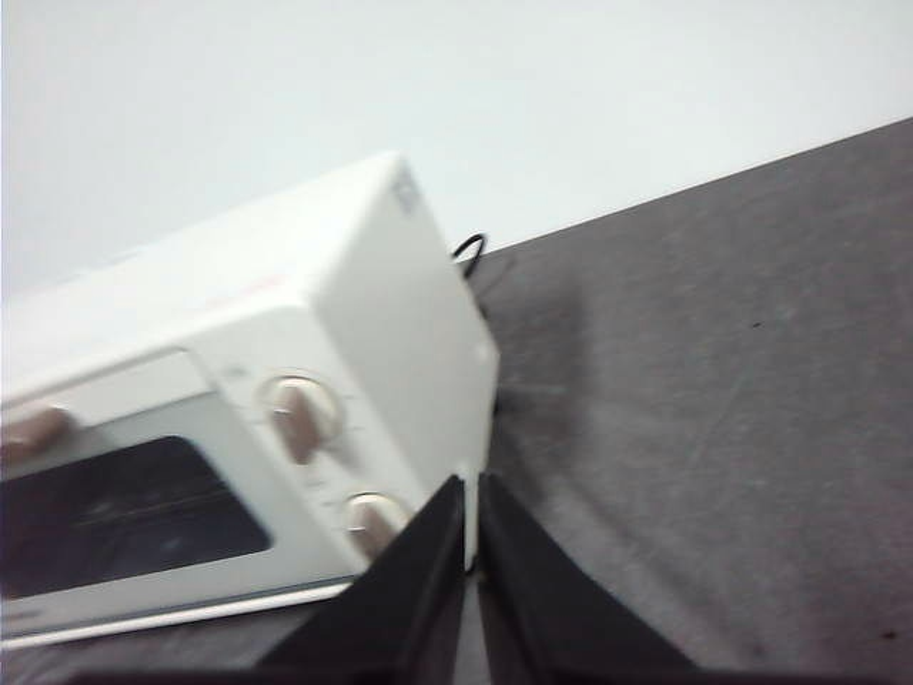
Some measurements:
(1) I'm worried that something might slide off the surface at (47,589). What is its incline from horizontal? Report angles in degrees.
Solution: 76
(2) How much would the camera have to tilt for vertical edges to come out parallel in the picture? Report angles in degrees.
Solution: 28
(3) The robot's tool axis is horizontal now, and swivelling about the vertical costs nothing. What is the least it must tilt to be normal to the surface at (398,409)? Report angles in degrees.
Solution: 0
